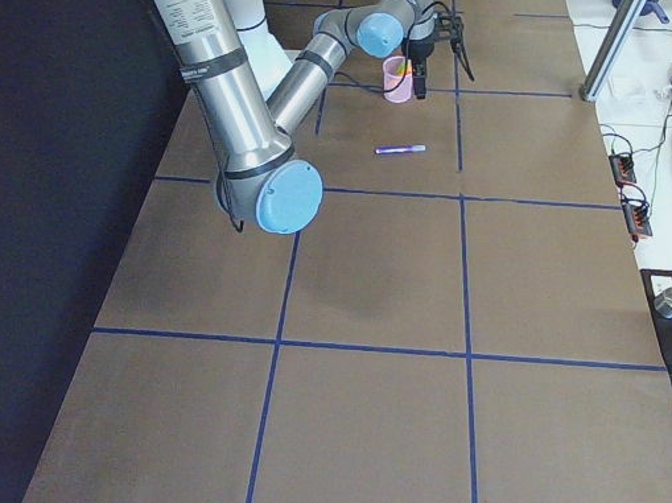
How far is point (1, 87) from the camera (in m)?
0.83
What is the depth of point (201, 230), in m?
1.18
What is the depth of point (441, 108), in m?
1.42
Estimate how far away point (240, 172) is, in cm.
71.2
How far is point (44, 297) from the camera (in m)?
1.02
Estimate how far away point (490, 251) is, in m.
1.15
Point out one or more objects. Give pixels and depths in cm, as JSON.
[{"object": "aluminium frame post", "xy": [623, 31], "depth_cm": 123.9}]
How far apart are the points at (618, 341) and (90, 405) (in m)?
1.08
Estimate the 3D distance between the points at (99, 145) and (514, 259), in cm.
102.3
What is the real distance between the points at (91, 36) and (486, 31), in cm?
117.0
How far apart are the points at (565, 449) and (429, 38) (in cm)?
84.4
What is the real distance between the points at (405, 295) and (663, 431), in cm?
55.3
